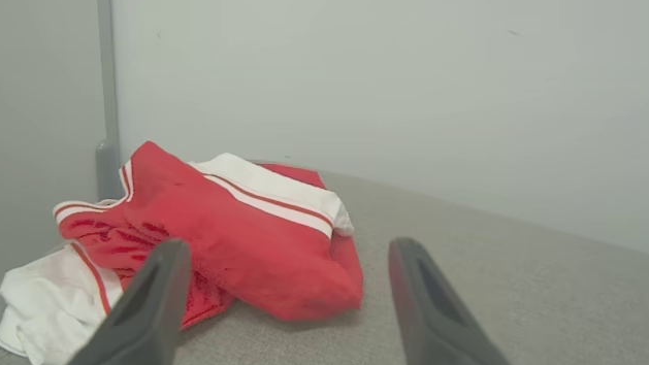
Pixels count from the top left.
The distance between the lens and the spot at column 500, row 269 is 15.7 inches.
Looking through the camera, the spot at column 550, row 214 is about 26.3 inches away.
The depth of the spot at column 87, row 96 is 32.0 inches.
